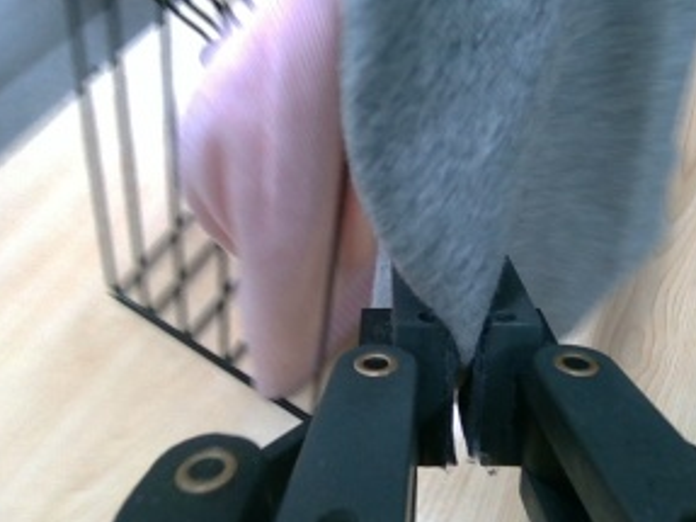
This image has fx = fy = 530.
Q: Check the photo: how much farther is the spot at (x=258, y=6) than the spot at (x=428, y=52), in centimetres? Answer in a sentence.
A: From the camera, the spot at (x=258, y=6) is more distant than the spot at (x=428, y=52) by 9.5 centimeters.
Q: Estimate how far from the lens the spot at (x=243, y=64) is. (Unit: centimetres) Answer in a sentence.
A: The camera sees the spot at (x=243, y=64) at a depth of 16.8 centimeters.
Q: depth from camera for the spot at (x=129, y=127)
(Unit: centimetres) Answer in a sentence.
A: The spot at (x=129, y=127) is at a depth of 42.8 centimeters.
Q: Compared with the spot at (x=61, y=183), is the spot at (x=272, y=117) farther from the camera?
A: nope
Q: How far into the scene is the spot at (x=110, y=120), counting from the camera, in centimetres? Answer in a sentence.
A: From where the picture was taken, the spot at (x=110, y=120) is about 43.5 centimeters away.
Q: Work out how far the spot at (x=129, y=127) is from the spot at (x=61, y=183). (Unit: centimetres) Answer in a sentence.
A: Measured in 3D, the distance from the spot at (x=129, y=127) to the spot at (x=61, y=183) is 6.6 centimeters.
